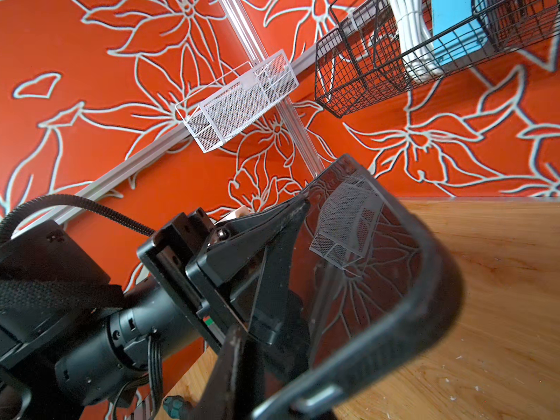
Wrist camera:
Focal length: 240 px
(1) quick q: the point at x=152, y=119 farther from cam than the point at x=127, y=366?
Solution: Yep.
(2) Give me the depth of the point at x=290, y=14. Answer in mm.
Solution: 540
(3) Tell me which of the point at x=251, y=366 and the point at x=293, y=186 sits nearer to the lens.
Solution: point at x=251, y=366
